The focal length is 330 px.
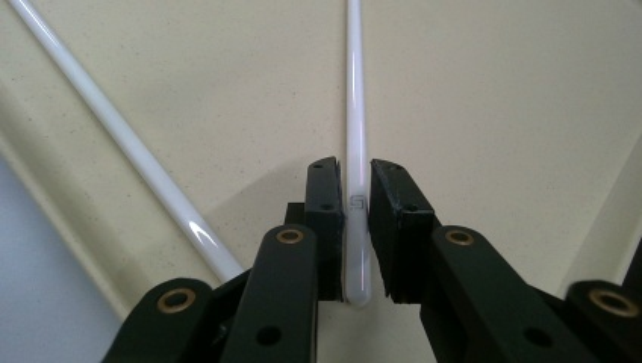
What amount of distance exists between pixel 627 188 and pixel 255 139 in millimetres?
183

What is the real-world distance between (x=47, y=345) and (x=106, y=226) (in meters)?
0.031

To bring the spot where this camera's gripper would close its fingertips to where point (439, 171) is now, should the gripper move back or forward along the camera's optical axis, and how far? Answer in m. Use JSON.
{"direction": "forward", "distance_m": 0.022}

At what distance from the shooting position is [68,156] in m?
0.096

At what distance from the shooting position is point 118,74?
0.111 meters

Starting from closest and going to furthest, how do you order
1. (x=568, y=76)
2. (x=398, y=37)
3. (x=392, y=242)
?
(x=392, y=242) → (x=398, y=37) → (x=568, y=76)

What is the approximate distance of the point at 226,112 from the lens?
0.386 ft

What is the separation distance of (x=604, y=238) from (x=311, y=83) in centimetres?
14.8

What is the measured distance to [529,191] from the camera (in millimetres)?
145

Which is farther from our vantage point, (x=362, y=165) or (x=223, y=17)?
(x=223, y=17)

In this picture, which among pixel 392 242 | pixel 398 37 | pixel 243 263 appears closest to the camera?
pixel 392 242

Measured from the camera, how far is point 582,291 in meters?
0.056

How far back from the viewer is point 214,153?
110mm

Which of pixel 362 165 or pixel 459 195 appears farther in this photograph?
pixel 459 195

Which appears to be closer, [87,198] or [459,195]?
[87,198]

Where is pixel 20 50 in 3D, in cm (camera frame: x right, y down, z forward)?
(-9.6, -4.2, 10.4)

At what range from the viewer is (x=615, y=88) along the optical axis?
0.638 feet

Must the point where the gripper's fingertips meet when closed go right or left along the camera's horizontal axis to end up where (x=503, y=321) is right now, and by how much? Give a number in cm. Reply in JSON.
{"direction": "right", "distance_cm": 1.8}

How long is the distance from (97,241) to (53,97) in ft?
0.159

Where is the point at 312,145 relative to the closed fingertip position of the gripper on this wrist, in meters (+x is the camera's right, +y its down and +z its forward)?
(-0.013, -0.021, 0.009)

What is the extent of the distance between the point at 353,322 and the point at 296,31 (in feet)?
0.394

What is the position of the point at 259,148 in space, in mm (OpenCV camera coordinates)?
(-22, -12, 116)

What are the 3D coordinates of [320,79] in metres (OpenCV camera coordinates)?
(0.000, -0.042, 0.136)

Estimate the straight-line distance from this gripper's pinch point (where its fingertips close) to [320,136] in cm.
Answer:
2.9

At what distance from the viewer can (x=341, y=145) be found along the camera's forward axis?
0.415 ft

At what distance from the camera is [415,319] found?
0.111 meters

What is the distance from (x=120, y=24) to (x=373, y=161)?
0.345 ft
